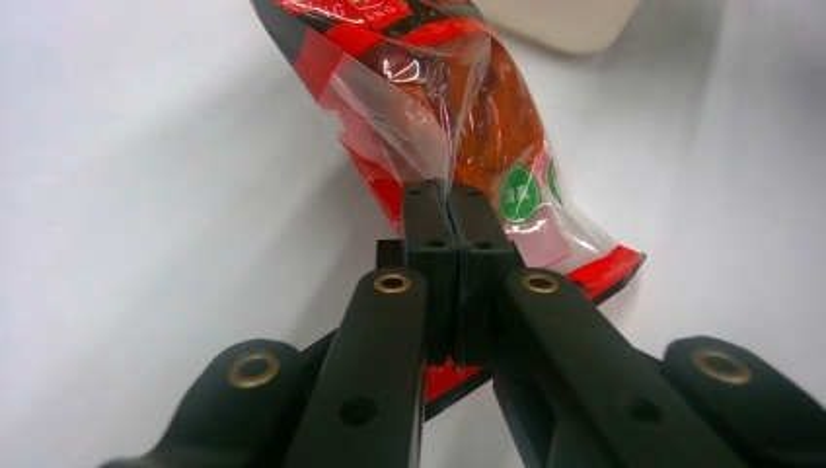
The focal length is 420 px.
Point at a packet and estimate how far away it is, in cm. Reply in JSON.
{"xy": [402, 63], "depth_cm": 10.1}
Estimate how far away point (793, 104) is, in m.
0.221
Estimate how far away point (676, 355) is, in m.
0.062
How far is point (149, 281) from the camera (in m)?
0.128
